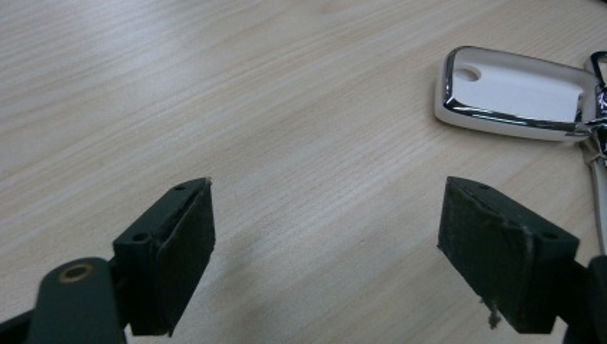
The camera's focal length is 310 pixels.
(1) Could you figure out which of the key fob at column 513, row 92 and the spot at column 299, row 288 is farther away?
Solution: the key fob at column 513, row 92
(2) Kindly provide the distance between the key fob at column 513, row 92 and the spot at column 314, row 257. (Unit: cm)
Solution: 11.3 cm
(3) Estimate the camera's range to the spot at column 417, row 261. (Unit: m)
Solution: 0.115 m
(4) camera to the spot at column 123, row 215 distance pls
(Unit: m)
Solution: 0.124 m
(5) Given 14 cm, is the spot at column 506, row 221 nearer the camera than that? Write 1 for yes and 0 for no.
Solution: 1
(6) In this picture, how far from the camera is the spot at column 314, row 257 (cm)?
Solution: 11.6 cm
